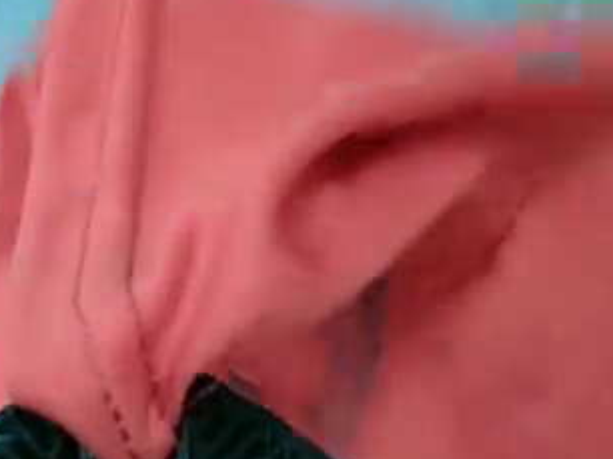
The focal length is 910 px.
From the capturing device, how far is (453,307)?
0.184 metres

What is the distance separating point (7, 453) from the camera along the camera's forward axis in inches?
4.06

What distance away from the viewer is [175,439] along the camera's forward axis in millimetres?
120

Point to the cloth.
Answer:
[457, 285]

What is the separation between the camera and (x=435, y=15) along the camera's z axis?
0.195 m

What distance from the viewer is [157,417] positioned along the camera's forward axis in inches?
4.79

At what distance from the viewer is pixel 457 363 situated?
0.607 feet

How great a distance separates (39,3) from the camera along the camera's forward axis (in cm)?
17.5

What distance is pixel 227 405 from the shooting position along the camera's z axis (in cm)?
11.9
